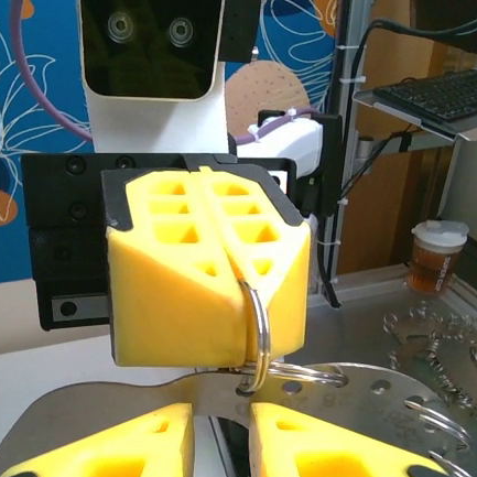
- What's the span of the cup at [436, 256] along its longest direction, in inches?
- Around 5.8 in.
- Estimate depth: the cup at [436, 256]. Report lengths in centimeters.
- Around 82.1 cm.
